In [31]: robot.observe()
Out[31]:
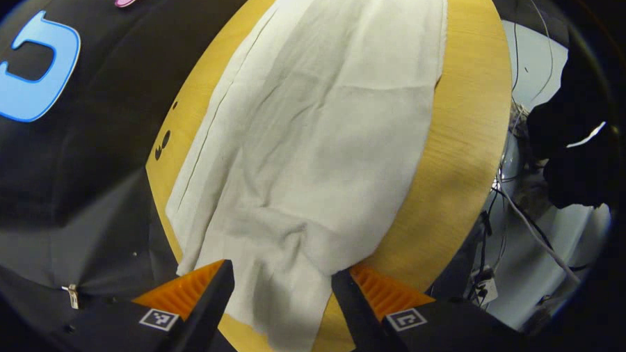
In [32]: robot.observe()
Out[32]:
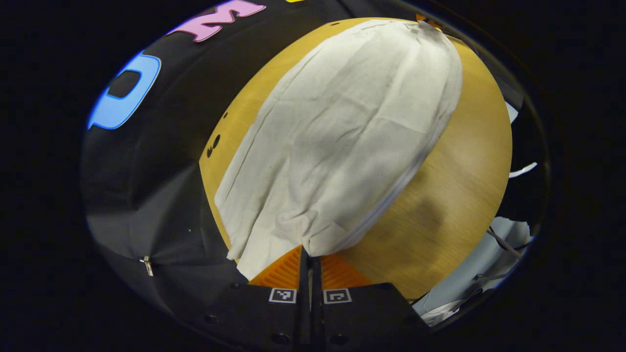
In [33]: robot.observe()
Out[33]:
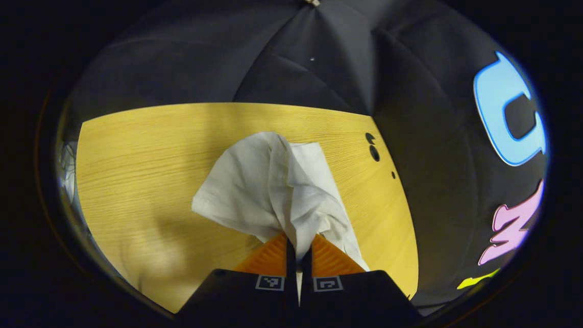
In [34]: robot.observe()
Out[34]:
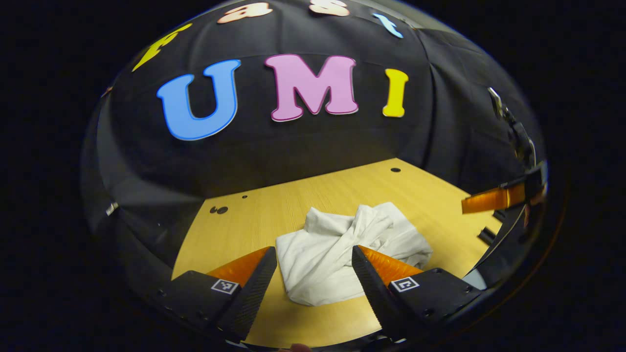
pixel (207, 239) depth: 14.1 inches.
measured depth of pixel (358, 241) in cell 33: 9.0 inches.
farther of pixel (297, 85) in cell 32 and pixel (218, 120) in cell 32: Pixel (218, 120) in cell 32.
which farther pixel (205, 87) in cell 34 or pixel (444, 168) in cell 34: Pixel (444, 168) in cell 34.
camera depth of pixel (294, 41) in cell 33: 14.8 inches.
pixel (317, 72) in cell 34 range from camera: 16.6 inches.
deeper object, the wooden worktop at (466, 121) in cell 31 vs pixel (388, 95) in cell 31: Pixel (388, 95) in cell 31.
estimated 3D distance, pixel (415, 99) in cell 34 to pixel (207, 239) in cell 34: 42.7 inches.
